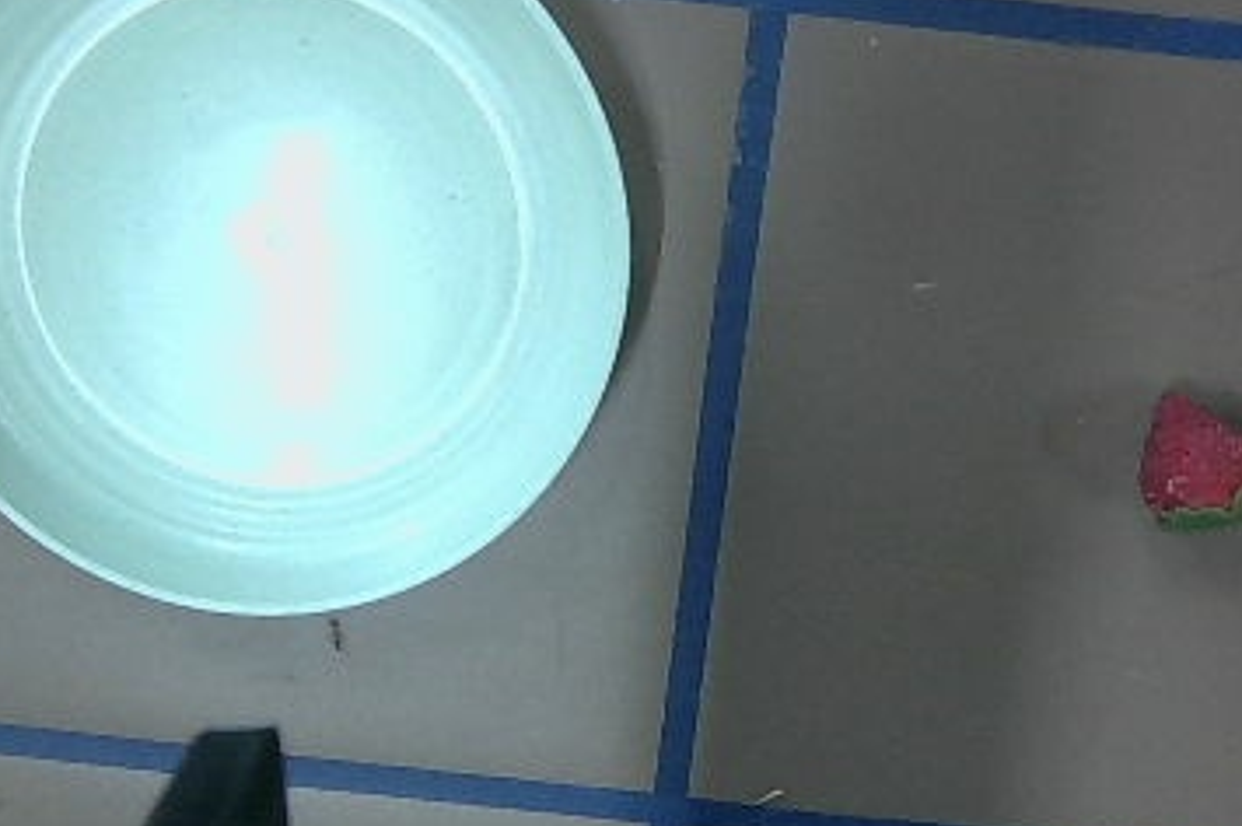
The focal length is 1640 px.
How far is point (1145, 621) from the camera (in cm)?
46.7
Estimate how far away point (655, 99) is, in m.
0.44
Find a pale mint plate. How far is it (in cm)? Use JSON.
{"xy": [253, 225], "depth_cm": 44.0}
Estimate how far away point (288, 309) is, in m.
0.45
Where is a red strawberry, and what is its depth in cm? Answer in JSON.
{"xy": [1201, 463], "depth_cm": 43.0}
